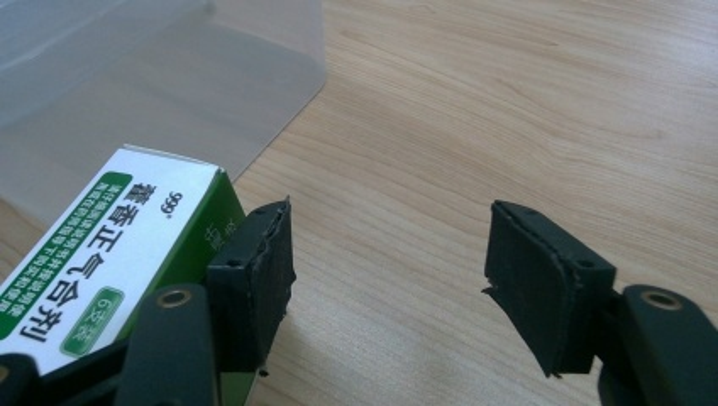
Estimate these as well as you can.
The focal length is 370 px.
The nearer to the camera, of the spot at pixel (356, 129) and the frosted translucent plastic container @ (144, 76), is the frosted translucent plastic container @ (144, 76).
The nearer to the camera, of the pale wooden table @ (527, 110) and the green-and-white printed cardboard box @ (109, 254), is the green-and-white printed cardboard box.
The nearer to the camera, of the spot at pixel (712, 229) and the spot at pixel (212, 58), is the spot at pixel (212, 58).
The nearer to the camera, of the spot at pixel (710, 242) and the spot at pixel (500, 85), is the spot at pixel (710, 242).
